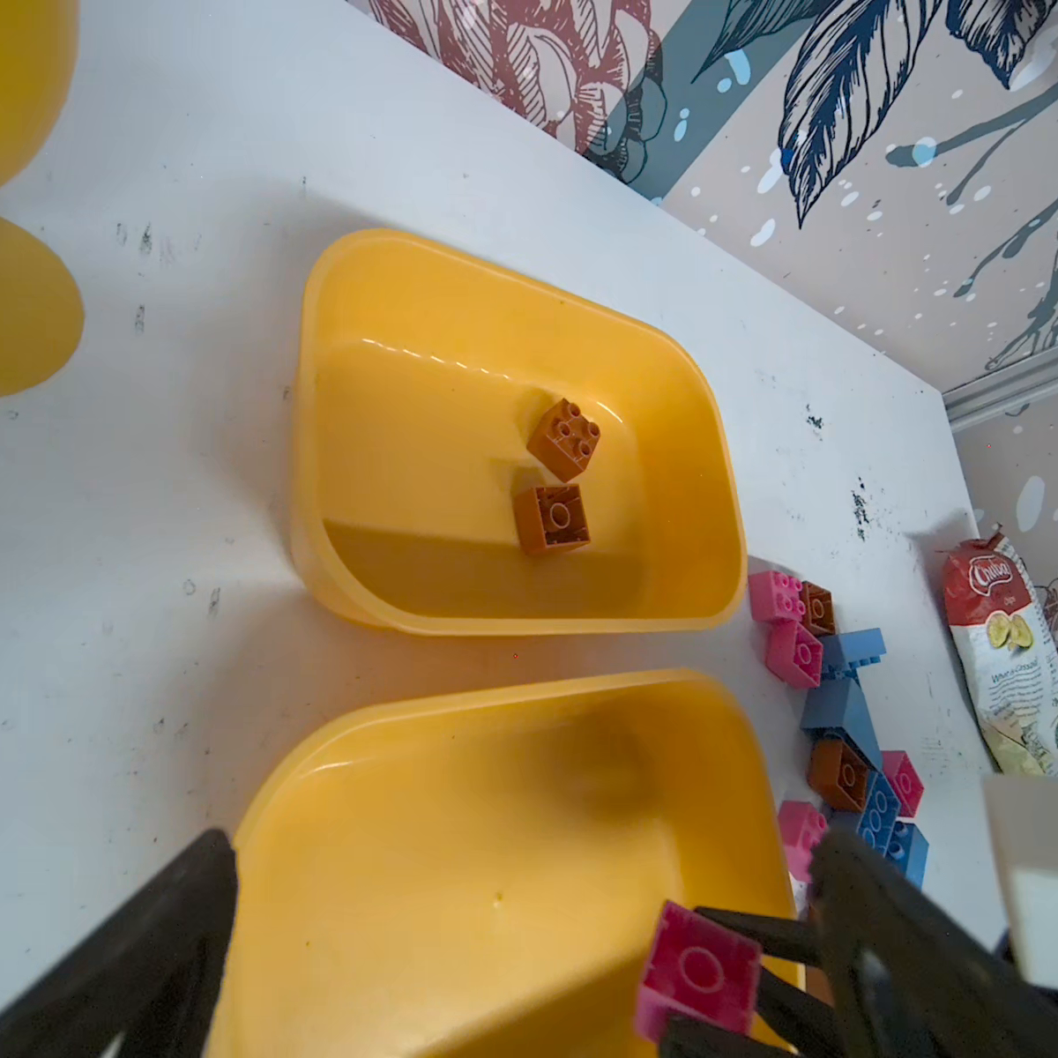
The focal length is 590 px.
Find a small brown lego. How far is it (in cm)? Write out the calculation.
Location: (563, 438)
Edge pixels: (541, 418), (589, 461)
Span in pixels = √((589 − 541)² + (461 − 418)²) = 64 px
Actual span ≈ 3.5 cm
Distance from the camera = focal length × actual span / span in pixels = 590 × 3.5 / 64 = 32.3 cm
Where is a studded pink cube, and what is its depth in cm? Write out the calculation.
Location: (704, 960)
Edge pixels: (645, 967), (756, 997)
Span in pixels = √((756 − 645)² + (997 − 967)²) = 115 px
Actual span ≈ 3.3 cm
Distance from the camera = focal length × actual span / span in pixels = 590 × 3.3 / 115 = 16.9 cm
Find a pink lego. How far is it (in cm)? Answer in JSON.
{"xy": [793, 648], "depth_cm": 40.9}
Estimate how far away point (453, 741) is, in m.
0.269
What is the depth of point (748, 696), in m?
0.401
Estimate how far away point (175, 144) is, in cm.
28.0
